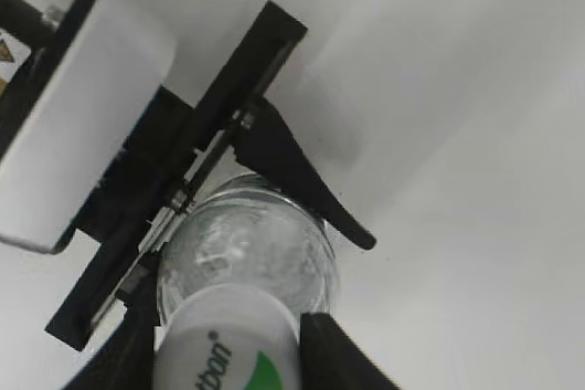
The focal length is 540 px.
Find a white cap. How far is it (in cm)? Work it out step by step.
Position in the image: (227, 359)
Edge pixels: (155, 370), (299, 370)
Span in pixels = 299 - 155 = 144 px
Real span ≈ 2.7 cm
Distance from the camera = focal length × real span / span in pixels = 540 × 2.7 / 144 = 10.1 cm
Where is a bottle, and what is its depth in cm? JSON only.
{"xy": [247, 265], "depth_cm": 15.1}
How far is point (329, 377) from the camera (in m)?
0.092
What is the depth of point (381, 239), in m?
0.265
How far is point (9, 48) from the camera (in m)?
0.177
